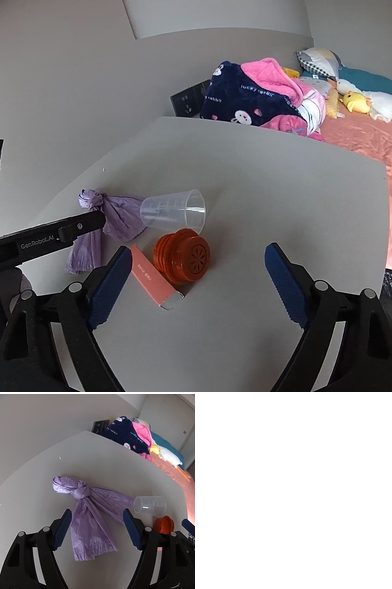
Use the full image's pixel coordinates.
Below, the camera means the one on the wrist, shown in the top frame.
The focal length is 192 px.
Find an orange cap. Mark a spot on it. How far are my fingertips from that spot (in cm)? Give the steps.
Where the fingertips would meet: pixel (199, 249), depth ≈ 12.9 cm
Orange cap: pixel (183, 255), depth ≈ 12.9 cm
Ahead = object depth - fingertip depth = 12.9 - 12.9 = 0.0 cm
Right of the fingertips ≈ -1.1 cm
Down from the fingertips ≈ 0.4 cm
Distance = √(ahead² + right² + down²) = √(0.0² + (-1.1)² + 0.4²) = 1.2 cm
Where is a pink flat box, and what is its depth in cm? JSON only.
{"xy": [154, 280], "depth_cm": 13.9}
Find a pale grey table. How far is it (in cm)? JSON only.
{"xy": [260, 180], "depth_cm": 21.8}
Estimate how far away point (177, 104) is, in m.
0.479
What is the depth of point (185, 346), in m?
0.113
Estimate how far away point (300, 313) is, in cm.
5.8
